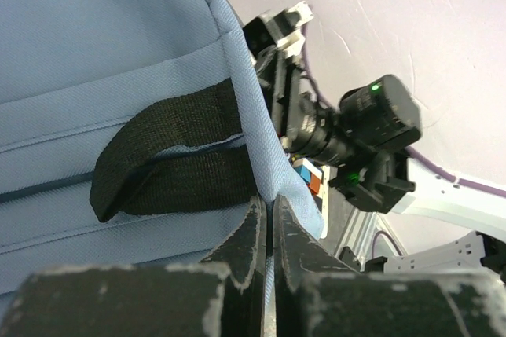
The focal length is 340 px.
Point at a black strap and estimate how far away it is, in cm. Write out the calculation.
Location: (144, 184)
Edge pixels: (152, 105), (177, 210)
Size in pixels = √((177 − 152)² + (210 − 105)²) = 108 px
Real size ≈ 5.6 cm
Depth = focal length × real size / size in pixels = 340 × 5.6 / 108 = 17.6 cm
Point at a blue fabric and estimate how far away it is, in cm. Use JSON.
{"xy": [72, 45], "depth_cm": 19.5}
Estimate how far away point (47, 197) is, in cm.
18.5
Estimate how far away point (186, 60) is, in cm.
18.5
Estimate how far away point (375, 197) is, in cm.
37.2
